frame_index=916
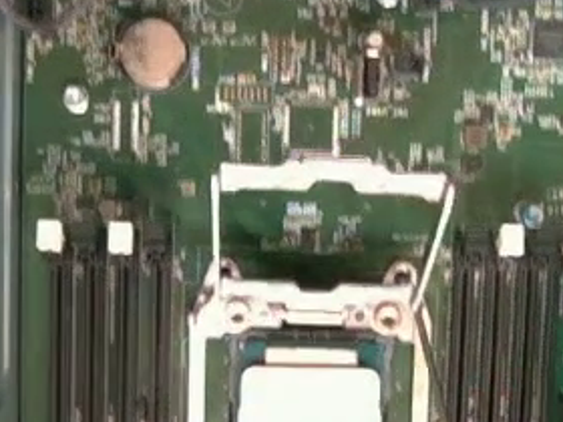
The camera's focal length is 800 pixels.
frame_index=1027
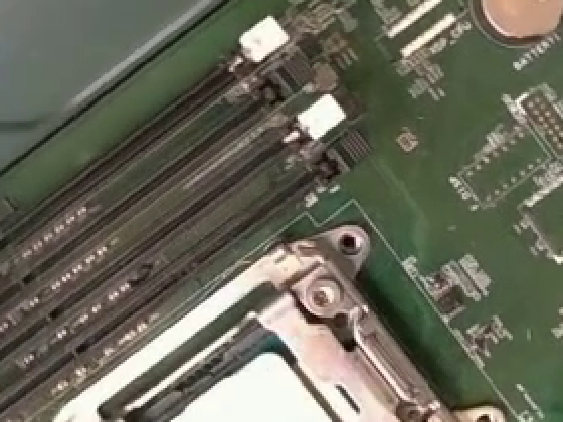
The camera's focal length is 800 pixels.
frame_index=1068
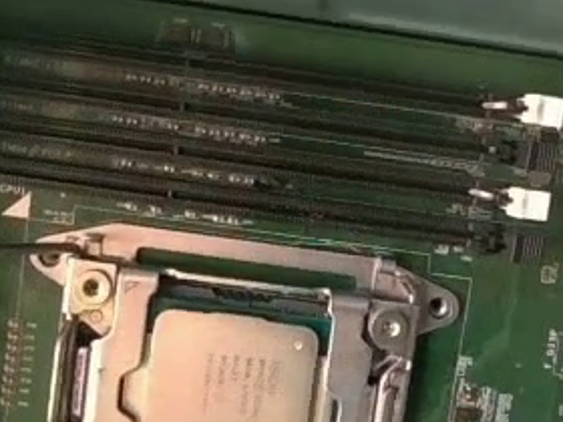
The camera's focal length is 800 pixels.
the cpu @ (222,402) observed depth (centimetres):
19
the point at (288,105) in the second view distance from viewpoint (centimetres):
18
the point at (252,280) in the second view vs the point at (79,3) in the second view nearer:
point at (79,3) in the second view
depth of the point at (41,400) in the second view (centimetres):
20
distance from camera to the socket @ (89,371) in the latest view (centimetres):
19
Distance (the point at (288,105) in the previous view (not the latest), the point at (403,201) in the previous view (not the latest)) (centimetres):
4
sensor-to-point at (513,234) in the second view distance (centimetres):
20
